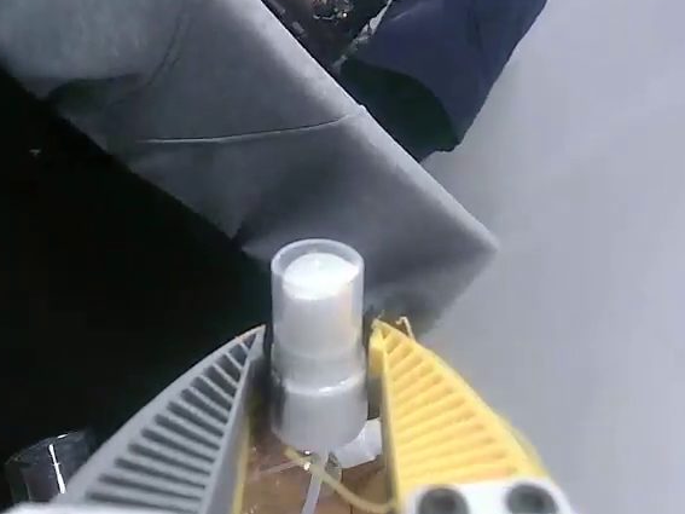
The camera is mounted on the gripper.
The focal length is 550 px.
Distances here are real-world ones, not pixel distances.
[INFO] Distance (pixel x=582, y=157, pixel x=150, y=369): 102 cm
[INFO] Distance (pixel x=126, y=59, pixel x=621, y=287): 88 cm
[INFO] Distance (pixel x=62, y=346, pixel x=197, y=48): 23 cm
